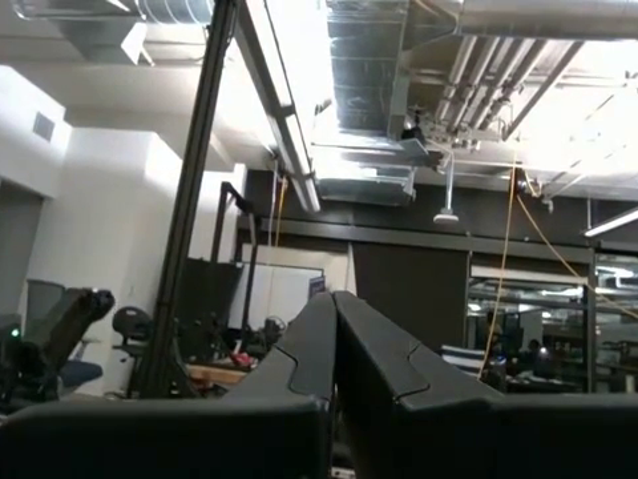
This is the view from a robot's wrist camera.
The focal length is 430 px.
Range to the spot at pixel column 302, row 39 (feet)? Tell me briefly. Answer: Estimated at 10.0 ft.
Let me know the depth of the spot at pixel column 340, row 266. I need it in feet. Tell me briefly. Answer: 16.7 ft, roughly.
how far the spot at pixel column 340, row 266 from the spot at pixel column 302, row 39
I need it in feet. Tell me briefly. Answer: Around 8.8 ft.
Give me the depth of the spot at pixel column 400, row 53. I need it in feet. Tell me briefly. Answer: Roughly 9.5 ft.
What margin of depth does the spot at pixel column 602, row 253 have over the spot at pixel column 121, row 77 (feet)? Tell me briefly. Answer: The spot at pixel column 602, row 253 is farther by 3.8 ft.
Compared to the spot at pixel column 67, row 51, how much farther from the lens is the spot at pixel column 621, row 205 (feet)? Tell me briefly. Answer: Just about 5.6 ft.
